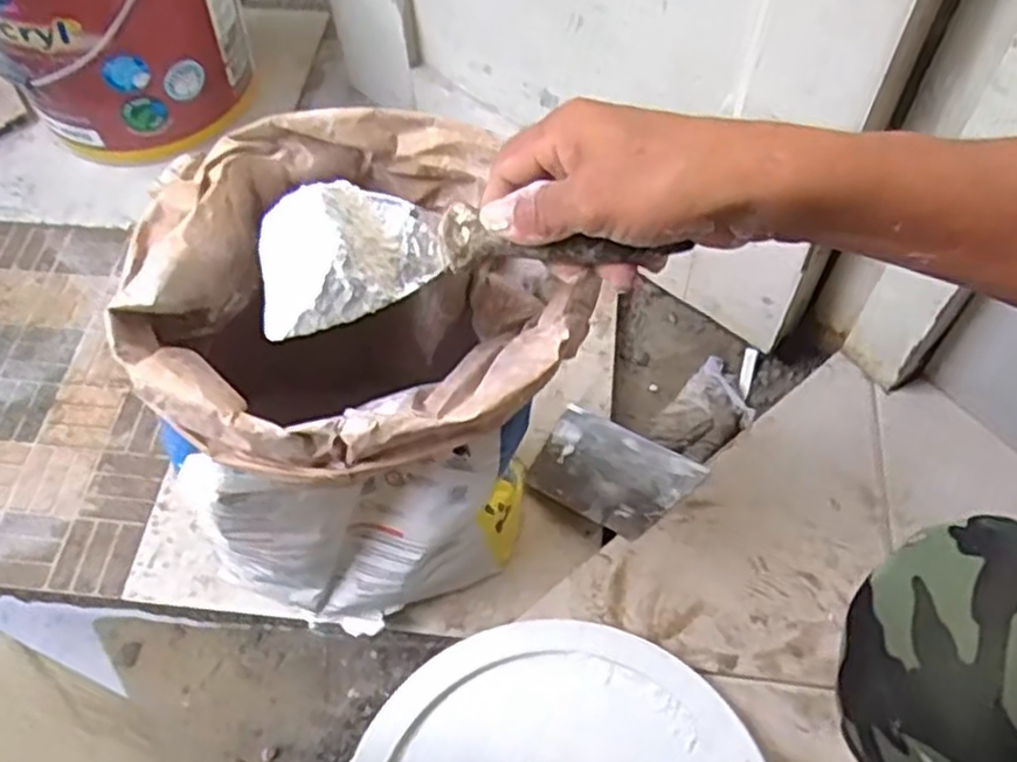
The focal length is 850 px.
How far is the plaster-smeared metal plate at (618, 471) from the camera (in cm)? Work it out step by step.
Opposite edges: (556, 424), (691, 491)
Real size ≈ 13.3 cm
Apparent size = √((691 - 556)² + (491 - 424)²) = 151 px
Depth = focal length · real size / apparent size = 850 · 13.3 / 151 = 74.9 cm
